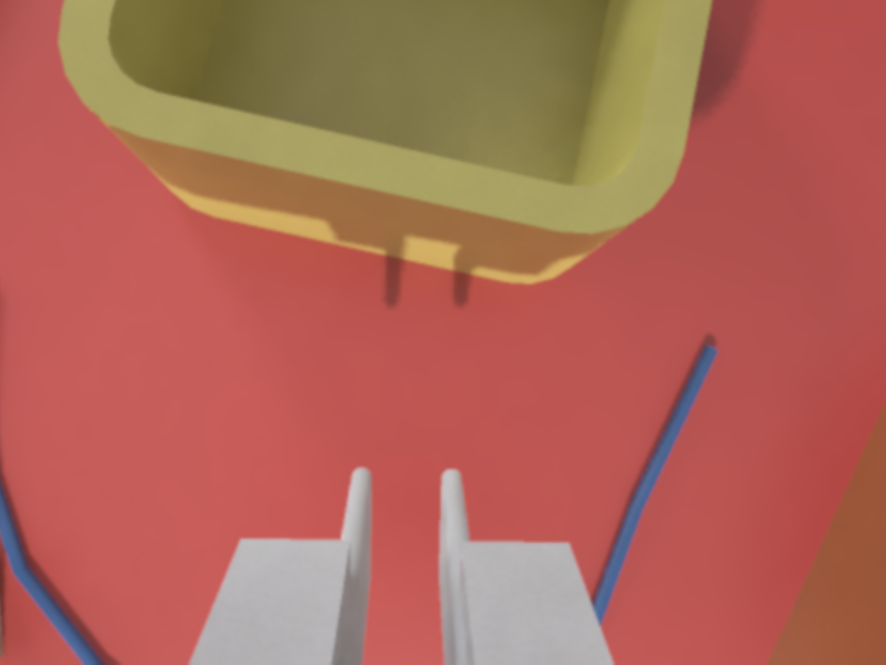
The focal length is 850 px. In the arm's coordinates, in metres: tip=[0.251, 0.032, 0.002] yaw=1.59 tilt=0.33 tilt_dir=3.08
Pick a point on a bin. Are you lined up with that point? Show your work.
Bin: pixel (402, 74)
Where the gripper would land: (399, 492)
Gap right in the picture: about -0.001 m
Gap up in the picture: about 0.098 m
Picture right, in the arm's axes = (cos(yaw), sin(yaw)) = (cos(1.59), sin(1.59)) = (-0.019, 1.000)
Picture up, in the arm's axes = (-sin(yaw), cos(yaw)) = (-1.000, -0.019)
Move = gap right * picture right + gap up * picture up = -0.001 * (-0.019, 1.000) + 0.098 * (-1.000, -0.019) = (-0.098, -0.003) m
New position = tip + move = (0.251, 0.032) + (-0.098, -0.003) = (0.153, 0.029) m
Length of the move = sqrt((-0.098)^2 + (-0.003)^2) = 0.098 m
Lined up (within 0.02 m)? 0.098 >= 0.02, so no
